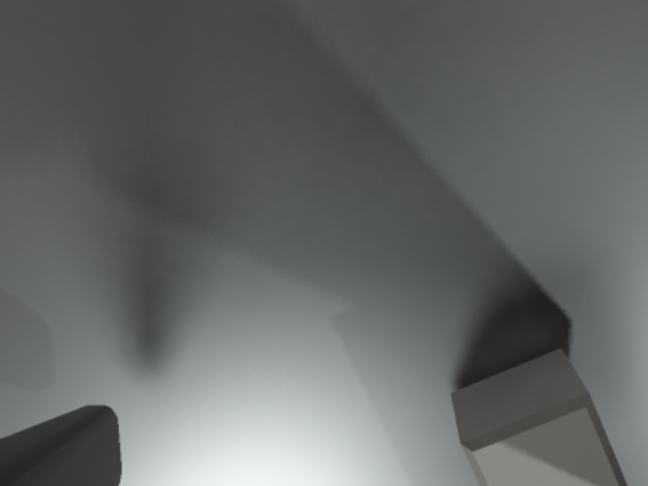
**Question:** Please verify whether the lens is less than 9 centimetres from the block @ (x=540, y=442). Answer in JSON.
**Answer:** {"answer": false}

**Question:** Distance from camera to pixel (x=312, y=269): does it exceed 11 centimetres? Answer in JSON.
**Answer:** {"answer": true}

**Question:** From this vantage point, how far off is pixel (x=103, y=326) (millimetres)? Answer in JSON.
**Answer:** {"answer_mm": 147}

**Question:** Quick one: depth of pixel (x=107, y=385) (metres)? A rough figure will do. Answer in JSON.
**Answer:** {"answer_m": 0.15}

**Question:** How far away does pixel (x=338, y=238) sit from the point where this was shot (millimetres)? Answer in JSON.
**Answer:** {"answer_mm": 139}

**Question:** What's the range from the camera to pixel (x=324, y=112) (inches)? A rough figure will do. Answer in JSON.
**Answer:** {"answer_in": 5}

